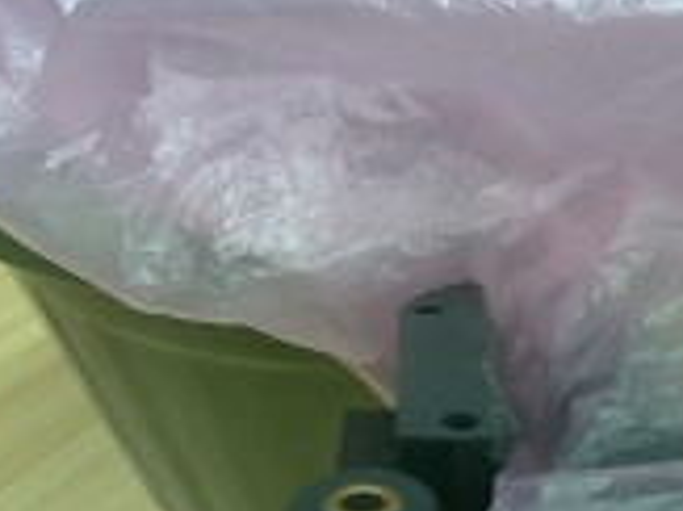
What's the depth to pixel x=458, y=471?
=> 77 millimetres.
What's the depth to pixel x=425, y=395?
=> 83 millimetres.
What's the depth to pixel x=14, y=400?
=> 380 millimetres.
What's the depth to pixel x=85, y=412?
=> 371 millimetres.
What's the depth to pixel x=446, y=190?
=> 113 millimetres.
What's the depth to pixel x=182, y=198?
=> 121 millimetres.
